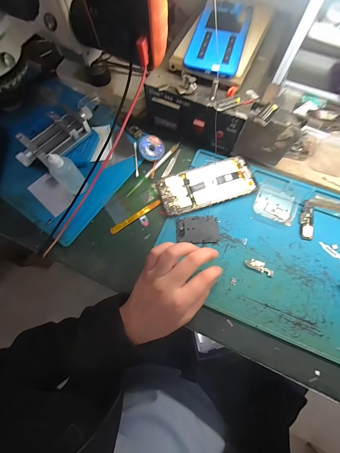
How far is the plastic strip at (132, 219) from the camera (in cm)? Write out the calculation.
Edge pixels: (110, 233), (160, 200)
Physical span across the view ≈ 9.9 cm
Span in pixels = √((160 − 110)² + (233 − 200)²) = 60 px
Focal length ≈ 200 px
Depth = focal length × physical span / span in pixels = 200 × 9.9 / 60 = 33.0 cm
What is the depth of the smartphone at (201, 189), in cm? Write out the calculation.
Edge pixels: (160, 199), (251, 172)
Physical span across the view ≈ 16.1 cm
Span in pixels = √((251 − 160)² + (199 − 172)²) = 95 px
Depth = focal length × physical span / span in pixels = 200 × 16.1 / 95 = 33.9 cm
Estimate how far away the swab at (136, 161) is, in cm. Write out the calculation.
Edge pixels: (134, 141), (137, 177)
Physical span across the view ≈ 6.5 cm
Span in pixels = √((137 − 134)² + (177 − 141)²) = 36 px
Depth = focal length × physical span / span in pixels = 200 × 6.5 / 36 = 36.1 cm
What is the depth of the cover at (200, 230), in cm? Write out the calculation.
Edge pixels: (176, 230), (219, 230)
Physical span across the view ≈ 6.9 cm
Span in pixels = 219 − 176 = 43 px
Depth = focal length × physical span / span in pixels = 200 × 6.9 / 43 = 32.1 cm
